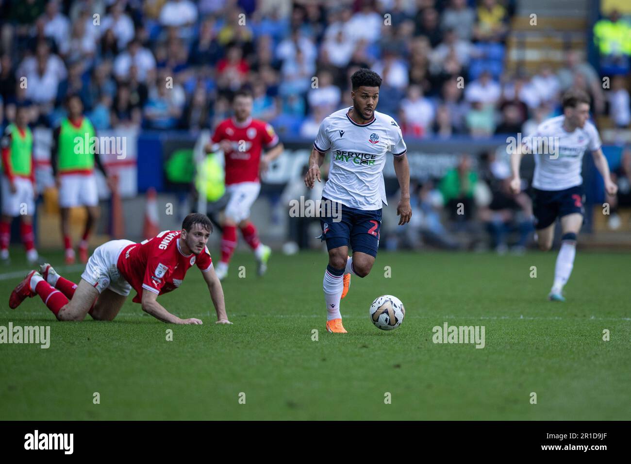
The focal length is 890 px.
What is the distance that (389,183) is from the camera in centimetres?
1889

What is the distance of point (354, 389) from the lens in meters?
5.16

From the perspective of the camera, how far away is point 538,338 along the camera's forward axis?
7.14m

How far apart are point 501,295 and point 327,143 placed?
4.27 m

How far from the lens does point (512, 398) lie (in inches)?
197

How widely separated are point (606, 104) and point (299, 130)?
7198 mm

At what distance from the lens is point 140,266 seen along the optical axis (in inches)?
293

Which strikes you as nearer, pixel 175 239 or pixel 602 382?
pixel 602 382

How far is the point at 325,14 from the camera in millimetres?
22469

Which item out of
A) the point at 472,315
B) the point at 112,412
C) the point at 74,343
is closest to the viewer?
the point at 112,412

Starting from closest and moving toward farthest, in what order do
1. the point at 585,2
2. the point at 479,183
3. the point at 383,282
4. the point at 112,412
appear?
the point at 112,412 → the point at 383,282 → the point at 479,183 → the point at 585,2

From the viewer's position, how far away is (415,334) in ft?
24.0

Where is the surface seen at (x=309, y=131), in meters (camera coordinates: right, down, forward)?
(-0.12, -2.17, 19.39)

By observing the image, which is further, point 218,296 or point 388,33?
point 388,33

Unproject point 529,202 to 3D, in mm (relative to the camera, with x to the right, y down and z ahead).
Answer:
(4467, -622, 18656)

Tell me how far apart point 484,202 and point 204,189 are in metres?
5.84

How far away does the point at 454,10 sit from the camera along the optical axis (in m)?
21.7

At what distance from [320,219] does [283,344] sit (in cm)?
129

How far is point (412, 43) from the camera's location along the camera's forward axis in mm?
21000

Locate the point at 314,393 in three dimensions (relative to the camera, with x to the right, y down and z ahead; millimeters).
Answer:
(-7, 910, 5031)

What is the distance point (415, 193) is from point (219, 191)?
4.15 meters

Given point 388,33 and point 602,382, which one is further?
point 388,33
